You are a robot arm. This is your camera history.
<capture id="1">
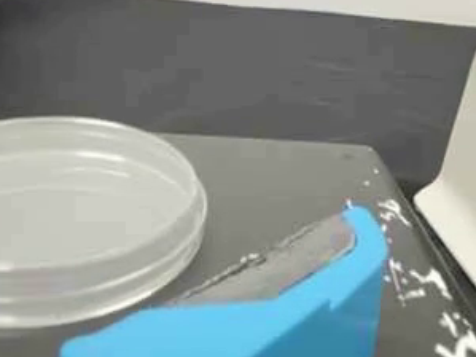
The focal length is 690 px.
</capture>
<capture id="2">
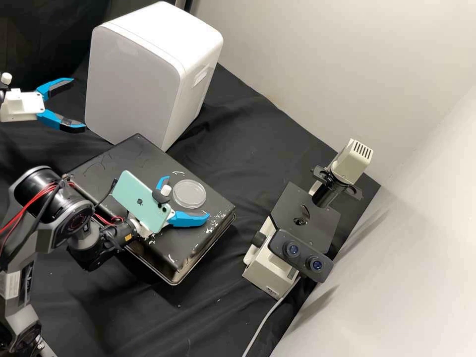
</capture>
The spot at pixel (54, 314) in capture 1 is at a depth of 180 millimeters.
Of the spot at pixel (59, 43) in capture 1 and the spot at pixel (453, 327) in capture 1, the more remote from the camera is the spot at pixel (59, 43) in capture 1.
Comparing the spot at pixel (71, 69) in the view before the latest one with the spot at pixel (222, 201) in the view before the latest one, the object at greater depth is the spot at pixel (71, 69) in the view before the latest one.
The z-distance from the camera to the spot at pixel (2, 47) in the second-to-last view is 845 millimeters.
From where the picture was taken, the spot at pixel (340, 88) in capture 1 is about 835 millimeters away.
